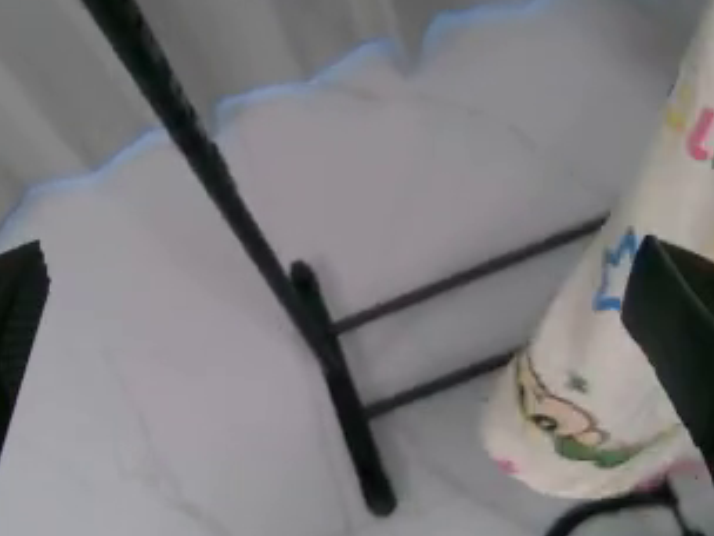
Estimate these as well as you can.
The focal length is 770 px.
Please estimate how far the spot at pixel (405, 151) lies from the spot at pixel (102, 447).
A: 0.33 m
B: 1.50 m
C: 0.70 m
D: 0.15 m
-> C
What is the distance between the camera and the spot at pixel (315, 403)?
A: 1.86 m
B: 1.13 m
-> B
Tell me if the spot at pixel (433, 276) is farther away than the spot at pixel (435, 92).
A: Yes
B: No
-> B
